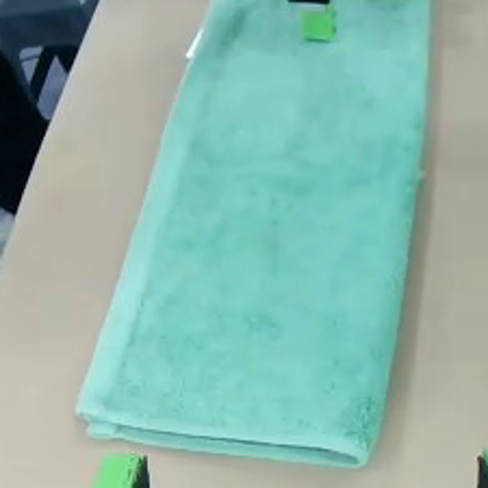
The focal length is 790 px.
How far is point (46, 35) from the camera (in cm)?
136.7
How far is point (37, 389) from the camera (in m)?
0.441
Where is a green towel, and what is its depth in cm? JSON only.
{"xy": [252, 324], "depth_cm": 43.9}
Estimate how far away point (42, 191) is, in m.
0.512
